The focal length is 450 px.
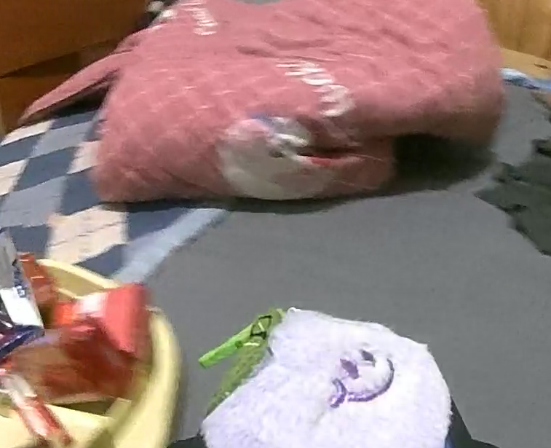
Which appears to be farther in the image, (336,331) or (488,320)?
(488,320)

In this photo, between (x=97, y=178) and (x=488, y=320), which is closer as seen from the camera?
(x=488, y=320)

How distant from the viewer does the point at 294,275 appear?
42.2cm

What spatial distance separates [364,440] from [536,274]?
16.46 inches

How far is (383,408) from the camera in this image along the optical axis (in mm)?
88

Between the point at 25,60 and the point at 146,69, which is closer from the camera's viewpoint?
the point at 146,69

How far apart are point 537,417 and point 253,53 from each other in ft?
1.875

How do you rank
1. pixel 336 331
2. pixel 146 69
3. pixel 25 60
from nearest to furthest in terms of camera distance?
pixel 336 331 < pixel 146 69 < pixel 25 60

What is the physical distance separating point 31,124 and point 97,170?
18.54 inches

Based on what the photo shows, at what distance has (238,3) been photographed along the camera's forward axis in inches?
35.77

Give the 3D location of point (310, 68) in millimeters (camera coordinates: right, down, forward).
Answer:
(36, -179, 492)

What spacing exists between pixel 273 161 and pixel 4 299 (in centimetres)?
36.8

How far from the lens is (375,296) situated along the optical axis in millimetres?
393

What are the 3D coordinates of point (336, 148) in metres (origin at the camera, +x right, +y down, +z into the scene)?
(0.067, -0.086, 0.497)

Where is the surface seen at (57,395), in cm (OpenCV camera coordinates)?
(-14.8, 10.5, 25.6)

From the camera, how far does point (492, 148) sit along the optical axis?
727 mm

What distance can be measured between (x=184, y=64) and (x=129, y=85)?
0.238ft

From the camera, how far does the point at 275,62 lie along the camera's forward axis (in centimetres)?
51.1

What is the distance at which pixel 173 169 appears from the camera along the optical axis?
495 millimetres

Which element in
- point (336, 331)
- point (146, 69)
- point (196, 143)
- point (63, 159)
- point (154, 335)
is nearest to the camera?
point (336, 331)

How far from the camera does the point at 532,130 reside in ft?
2.801

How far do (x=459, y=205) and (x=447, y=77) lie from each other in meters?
0.165

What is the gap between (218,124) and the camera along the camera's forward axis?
0.470 metres
